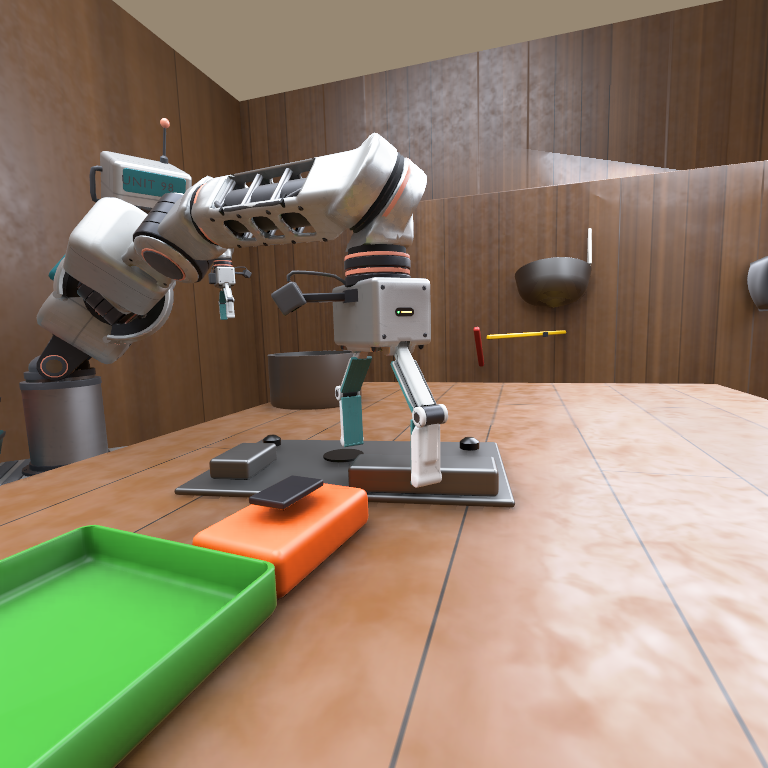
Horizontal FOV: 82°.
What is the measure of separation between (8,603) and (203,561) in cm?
12.5

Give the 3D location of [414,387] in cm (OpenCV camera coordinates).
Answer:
(2.6, 0.3, 37.5)

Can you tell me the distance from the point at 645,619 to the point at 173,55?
322.6 centimetres

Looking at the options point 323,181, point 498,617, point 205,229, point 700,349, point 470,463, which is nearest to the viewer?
point 498,617

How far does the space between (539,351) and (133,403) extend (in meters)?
2.079

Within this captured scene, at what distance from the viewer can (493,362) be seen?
93.27 inches

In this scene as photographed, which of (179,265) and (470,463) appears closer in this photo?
(470,463)

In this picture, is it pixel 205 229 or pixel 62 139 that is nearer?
pixel 205 229

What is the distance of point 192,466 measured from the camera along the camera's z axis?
0.587 metres

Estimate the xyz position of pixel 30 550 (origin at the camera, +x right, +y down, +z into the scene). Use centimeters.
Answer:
(-24.4, 11.5, 30.5)

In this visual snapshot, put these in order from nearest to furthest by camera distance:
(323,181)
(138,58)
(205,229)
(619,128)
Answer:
1. (323,181)
2. (205,229)
3. (138,58)
4. (619,128)

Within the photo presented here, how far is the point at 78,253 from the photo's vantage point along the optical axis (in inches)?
25.63

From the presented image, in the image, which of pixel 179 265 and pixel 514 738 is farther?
pixel 179 265

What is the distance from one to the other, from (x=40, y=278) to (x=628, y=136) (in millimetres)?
2926

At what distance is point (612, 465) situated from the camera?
1.765ft

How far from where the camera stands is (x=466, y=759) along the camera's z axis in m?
0.178

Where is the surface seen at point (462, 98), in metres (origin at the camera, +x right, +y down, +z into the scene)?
(0.464, -1.689, 2.618)

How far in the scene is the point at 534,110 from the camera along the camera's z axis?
8.253 ft

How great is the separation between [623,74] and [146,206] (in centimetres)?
258.5

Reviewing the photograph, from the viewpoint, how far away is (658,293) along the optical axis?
2.106m

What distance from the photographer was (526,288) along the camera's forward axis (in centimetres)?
215.4

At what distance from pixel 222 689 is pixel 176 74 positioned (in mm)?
3134

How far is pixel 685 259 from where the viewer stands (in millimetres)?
2057
